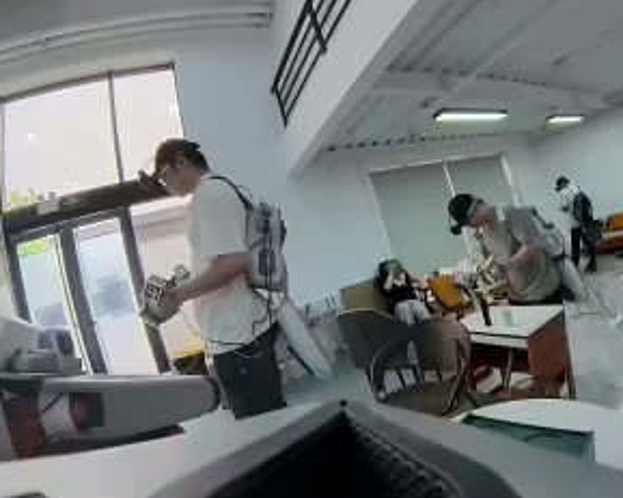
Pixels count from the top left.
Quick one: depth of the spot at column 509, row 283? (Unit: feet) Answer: 6.6 ft.
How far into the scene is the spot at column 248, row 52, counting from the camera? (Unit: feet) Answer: 14.7 ft.
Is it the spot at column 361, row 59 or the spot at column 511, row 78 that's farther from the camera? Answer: The spot at column 511, row 78.
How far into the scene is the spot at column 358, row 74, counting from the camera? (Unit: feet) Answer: 7.3 ft.
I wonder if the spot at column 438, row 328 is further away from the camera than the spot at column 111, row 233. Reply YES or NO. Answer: NO.
